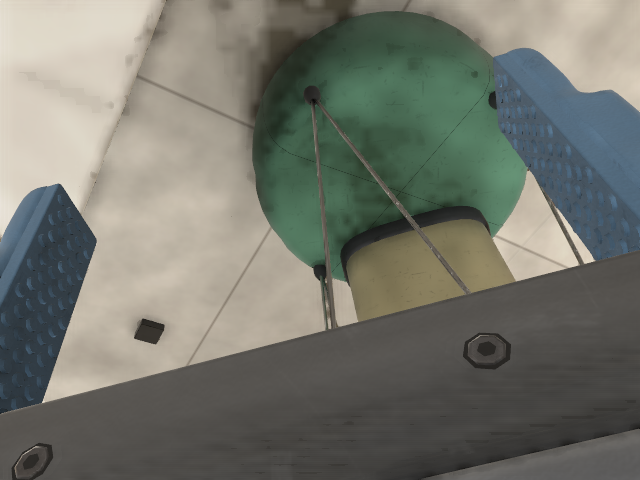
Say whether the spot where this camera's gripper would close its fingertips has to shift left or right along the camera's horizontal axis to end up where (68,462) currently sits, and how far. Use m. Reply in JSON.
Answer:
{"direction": "left", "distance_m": 0.017}

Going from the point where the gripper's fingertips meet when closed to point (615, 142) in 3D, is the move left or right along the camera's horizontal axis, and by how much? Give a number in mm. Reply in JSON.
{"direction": "right", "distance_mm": 61}

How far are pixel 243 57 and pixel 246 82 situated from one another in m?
0.050

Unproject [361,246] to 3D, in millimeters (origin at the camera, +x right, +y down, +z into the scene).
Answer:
(78, 12, 1101)

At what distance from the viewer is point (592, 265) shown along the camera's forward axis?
65 mm

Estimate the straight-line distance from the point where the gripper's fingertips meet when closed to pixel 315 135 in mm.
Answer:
733

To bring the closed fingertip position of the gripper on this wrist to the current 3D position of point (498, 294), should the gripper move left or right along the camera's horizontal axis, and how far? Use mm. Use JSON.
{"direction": "right", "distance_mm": 30}

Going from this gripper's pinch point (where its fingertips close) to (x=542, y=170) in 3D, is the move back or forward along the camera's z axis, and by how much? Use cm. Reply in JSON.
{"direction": "back", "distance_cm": 2.7}

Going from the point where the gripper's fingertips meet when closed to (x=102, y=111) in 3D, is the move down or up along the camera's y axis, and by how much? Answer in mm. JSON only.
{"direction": "up", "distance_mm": 45}

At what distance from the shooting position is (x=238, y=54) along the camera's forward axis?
3.645ft

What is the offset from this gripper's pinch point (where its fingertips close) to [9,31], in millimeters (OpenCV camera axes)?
(-138, -77, 128)

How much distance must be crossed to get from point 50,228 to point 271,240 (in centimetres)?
124.7

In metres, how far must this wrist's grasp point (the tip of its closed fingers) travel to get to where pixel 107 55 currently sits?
0.183

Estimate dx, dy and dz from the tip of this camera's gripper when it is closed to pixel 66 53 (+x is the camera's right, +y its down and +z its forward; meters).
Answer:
(-0.114, -0.070, 0.137)

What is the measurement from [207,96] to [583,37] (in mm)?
754

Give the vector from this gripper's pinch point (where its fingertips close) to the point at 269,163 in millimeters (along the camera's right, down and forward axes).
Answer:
(-79, -113, 883)

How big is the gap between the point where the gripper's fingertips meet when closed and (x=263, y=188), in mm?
932

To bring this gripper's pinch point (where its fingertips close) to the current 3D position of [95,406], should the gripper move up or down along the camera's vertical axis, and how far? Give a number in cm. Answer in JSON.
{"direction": "down", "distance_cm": 4.1}

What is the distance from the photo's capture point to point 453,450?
53 mm

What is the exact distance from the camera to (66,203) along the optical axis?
0.150m
